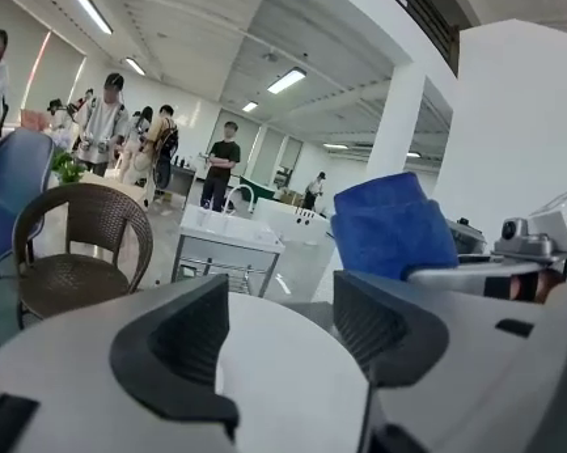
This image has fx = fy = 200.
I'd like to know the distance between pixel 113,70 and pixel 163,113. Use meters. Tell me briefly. approx 4.13 m
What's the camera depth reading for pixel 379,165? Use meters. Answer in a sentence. Pixel 379,165 sits about 1.54 m away.
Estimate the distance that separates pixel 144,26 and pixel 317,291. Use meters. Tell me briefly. Estimated: 4.66 m.
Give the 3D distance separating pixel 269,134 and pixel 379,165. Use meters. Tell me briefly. Best guess: 4.16 m.
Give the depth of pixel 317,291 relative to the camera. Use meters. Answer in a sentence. Pixel 317,291 sits about 1.98 m away.
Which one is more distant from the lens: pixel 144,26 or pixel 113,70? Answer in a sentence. That would be pixel 113,70.
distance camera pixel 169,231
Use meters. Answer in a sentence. It's 2.62 m away.
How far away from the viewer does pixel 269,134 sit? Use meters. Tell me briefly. About 4.97 m from the camera.
